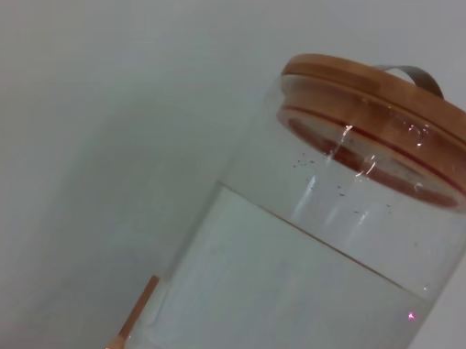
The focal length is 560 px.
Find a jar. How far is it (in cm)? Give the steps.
Position in the image: (318, 257)
Edge pixels: (211, 194), (425, 317)
Apparent size = √((425 - 211)² + (317 - 194)²) = 247 px
True size ≈ 13.4 cm
Distance from the camera = focal length × true size / apparent size = 560 × 13.4 / 247 = 30.4 cm
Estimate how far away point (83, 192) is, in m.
0.421
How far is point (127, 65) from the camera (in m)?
0.405
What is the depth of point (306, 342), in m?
0.292
